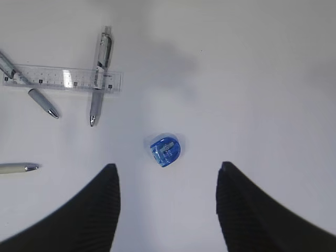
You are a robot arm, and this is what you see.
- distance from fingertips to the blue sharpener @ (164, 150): 0.243 m
